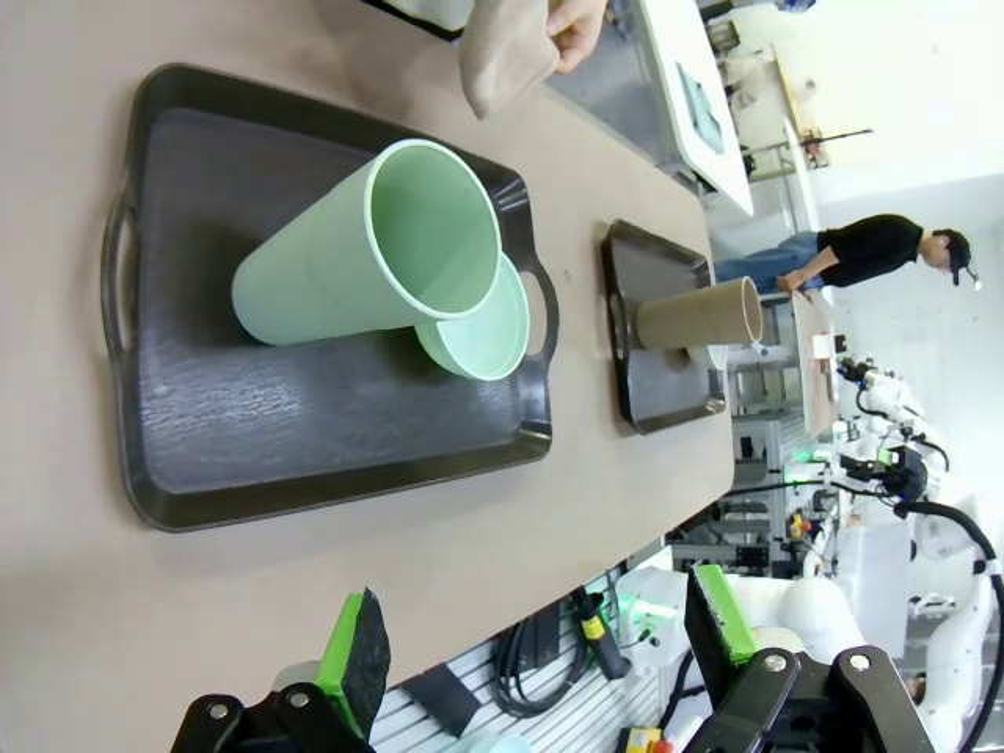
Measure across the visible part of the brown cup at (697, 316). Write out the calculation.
Real size ≈ 6.9 cm
Endpoints: (692, 292), (704, 344)
Size in the image = √((704 - 692)² + (344 - 292)²) = 53 px
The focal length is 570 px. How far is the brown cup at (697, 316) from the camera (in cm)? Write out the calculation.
Depth = focal length × real size / size in the image = 570 × 6.9 / 53 = 74.2 cm
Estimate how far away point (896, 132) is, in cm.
310.6
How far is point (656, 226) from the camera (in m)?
0.884
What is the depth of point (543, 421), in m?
0.552
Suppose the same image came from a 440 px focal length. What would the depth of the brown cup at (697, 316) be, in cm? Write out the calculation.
Depth = focal length × real size / size in the image = 440 × 6.9 / 53 = 57.3 cm
